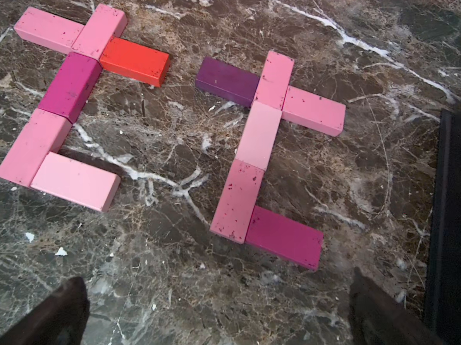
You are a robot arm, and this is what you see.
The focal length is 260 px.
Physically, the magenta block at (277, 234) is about 61 mm in length.
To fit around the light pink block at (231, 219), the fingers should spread 28 mm.
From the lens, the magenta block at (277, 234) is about 212 mm away.
